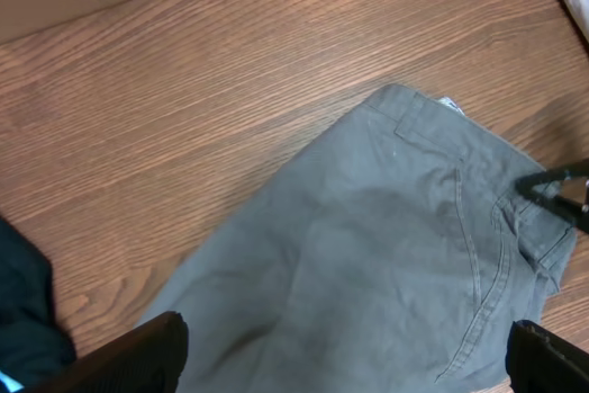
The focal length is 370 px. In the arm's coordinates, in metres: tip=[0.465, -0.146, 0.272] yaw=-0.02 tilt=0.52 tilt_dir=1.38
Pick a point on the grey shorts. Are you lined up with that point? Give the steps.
Grey shorts: at (350, 296)
Where the gripper would land: (322, 254)
Error right in the picture ≈ 0.027 m
Error up in the picture ≈ -0.039 m
Picture right, in the arm's axes = (cos(yaw), sin(yaw)) = (cos(-0.02), sin(-0.02)) = (1.000, -0.020)
Picture up, in the arm's axes = (-sin(yaw), cos(yaw)) = (0.020, 1.000)
Move = error right × picture right + error up × picture up = 0.027 × (1.000, -0.020) + (-0.039) × (0.020, 1.000) = (0.026, -0.040) m
Target = tip + move = (0.465, -0.146) + (0.026, -0.040) = (0.491, -0.186) m
Distance to move = √(0.026² + (-0.040)²) = 0.048 m
Lined up (within 0.02 m)? 0.048 ≥ 0.02, so no
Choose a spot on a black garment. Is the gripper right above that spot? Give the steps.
Black garment: at (32, 353)
Where the gripper would land: (322, 254)
Error right in the picture ≈ -0.249 m
Error up in the picture ≈ -0.084 m
Picture right, in the arm's axes = (cos(yaw), sin(yaw)) = (cos(-0.02), sin(-0.02)) = (1.000, -0.020)
Picture up, in the arm's axes = (-sin(yaw), cos(yaw)) = (0.020, 1.000)
Move = error right × picture right + error up × picture up = -0.249 × (1.000, -0.020) + (-0.084) × (0.020, 1.000) = (-0.251, -0.079) m
Target = tip + move = (0.465, -0.146) + (-0.251, -0.079) = (0.214, -0.225) m
Distance to move = √((-0.251)² + (-0.079)²) = 0.263 m
Lined up (within 0.02 m)? 0.263 ≥ 0.02, so no
